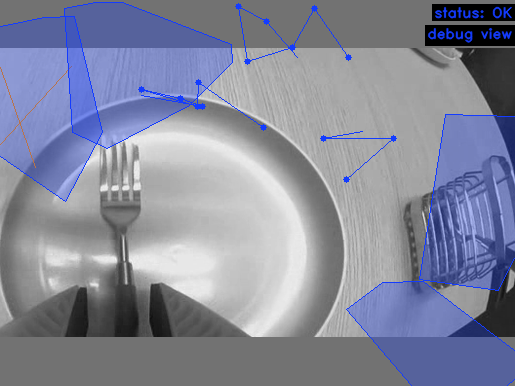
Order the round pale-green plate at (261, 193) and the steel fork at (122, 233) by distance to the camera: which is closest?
The steel fork.
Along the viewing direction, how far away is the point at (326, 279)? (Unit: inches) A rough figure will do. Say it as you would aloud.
Eight inches.
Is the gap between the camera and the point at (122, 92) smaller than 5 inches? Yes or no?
No.
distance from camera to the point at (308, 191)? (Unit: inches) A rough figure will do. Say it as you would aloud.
Eight inches.
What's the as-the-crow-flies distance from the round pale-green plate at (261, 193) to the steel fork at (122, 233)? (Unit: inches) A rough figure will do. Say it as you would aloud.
Four inches.
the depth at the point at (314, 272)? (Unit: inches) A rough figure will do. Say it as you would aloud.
Eight inches.
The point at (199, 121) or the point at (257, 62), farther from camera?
The point at (257, 62).
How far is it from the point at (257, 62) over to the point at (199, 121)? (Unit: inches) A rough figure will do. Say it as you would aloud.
Five inches.
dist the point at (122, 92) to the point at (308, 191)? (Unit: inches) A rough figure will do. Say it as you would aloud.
Six inches.
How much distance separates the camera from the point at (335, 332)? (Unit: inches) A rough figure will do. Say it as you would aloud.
Nine inches.
